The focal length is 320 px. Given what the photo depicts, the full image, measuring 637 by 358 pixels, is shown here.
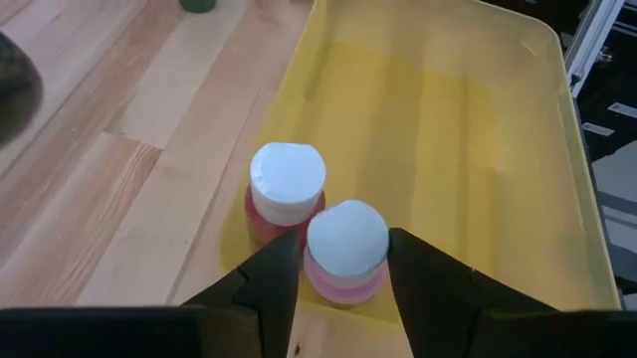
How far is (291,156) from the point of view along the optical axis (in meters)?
0.114

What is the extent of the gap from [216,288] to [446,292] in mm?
48

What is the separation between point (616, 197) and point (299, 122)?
162.7 cm

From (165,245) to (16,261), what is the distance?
2.96 inches

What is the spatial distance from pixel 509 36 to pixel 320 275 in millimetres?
311

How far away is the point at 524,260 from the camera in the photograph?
0.225 m

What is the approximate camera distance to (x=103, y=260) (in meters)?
0.181

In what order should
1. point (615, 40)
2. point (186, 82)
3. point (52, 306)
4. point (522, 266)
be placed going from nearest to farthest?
point (52, 306), point (522, 266), point (186, 82), point (615, 40)

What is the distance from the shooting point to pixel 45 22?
0.826 feet

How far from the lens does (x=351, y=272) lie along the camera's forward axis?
0.316 feet

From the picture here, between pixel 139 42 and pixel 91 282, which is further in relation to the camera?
pixel 139 42

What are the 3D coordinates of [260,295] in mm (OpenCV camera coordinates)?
(-12, 22, 62)

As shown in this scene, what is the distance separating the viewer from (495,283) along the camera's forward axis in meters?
0.069

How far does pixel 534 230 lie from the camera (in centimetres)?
23.5

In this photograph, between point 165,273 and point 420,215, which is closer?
point 165,273

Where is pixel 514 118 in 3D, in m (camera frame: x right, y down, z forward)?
(0.174, -0.057, 0.287)

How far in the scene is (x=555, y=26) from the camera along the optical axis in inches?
14.11

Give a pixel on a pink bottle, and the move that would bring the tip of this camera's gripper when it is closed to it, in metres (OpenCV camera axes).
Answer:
(345, 253), offset (-0.002, 0.003, -0.010)
